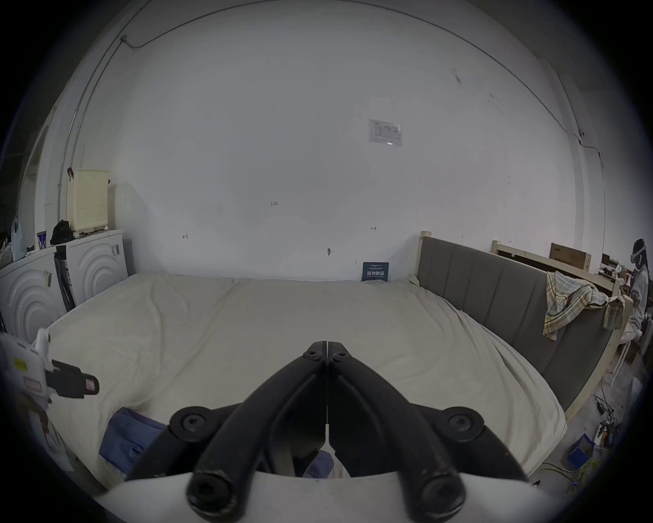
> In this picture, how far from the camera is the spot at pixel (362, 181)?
~43.3 inches
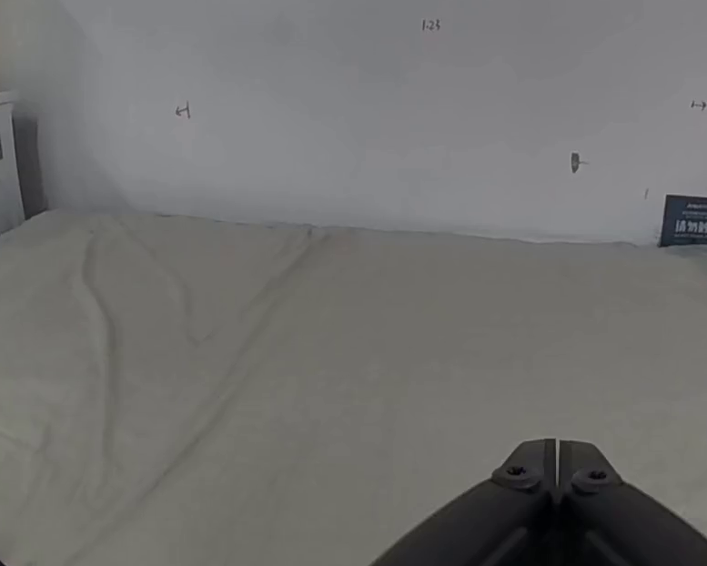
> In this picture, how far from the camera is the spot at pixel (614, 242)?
~42.3 inches
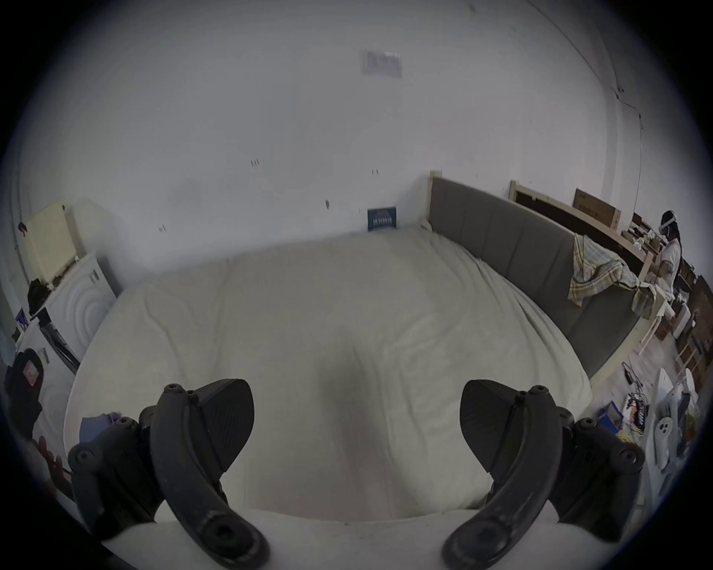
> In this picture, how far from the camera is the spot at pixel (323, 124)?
~32.6 inches
